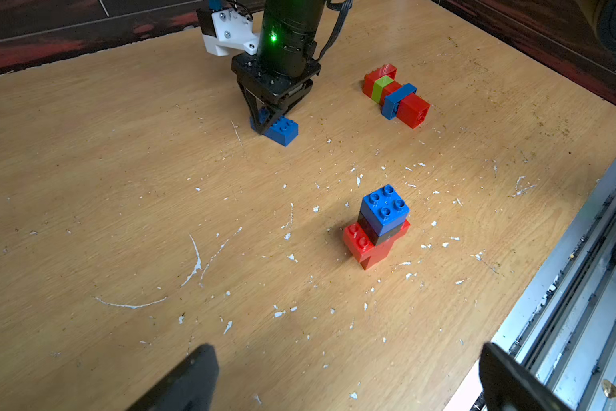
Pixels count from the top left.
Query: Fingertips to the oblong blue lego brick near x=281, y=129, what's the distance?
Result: 13.0 inches.
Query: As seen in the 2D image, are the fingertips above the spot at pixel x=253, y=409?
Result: Yes.
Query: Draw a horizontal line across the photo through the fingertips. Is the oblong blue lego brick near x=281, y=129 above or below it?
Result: Above.
